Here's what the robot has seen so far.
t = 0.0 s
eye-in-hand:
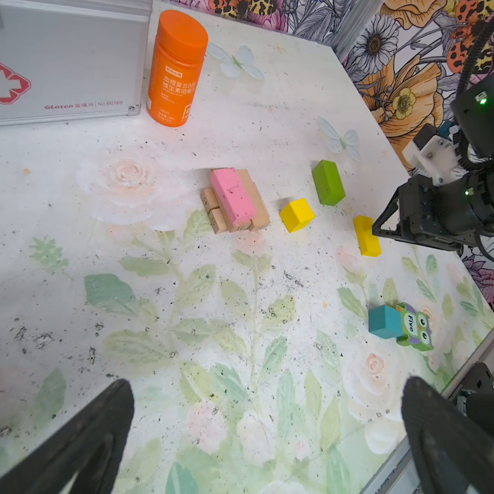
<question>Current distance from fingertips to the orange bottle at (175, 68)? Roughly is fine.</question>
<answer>It measures 318 mm.</answer>
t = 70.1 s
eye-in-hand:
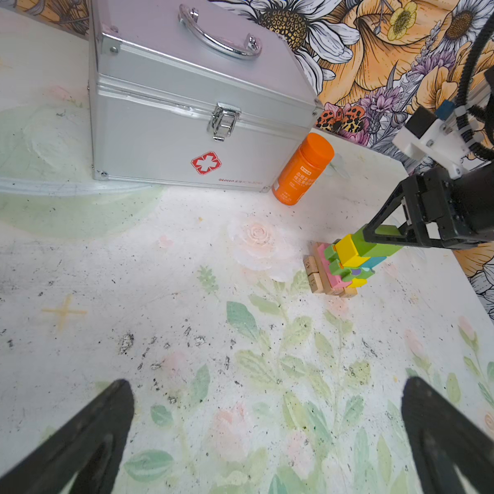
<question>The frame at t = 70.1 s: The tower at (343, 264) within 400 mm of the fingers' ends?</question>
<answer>Yes</answer>
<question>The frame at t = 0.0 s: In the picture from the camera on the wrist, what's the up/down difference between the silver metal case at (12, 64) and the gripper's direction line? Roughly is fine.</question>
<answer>105 mm up in the tool frame.</answer>
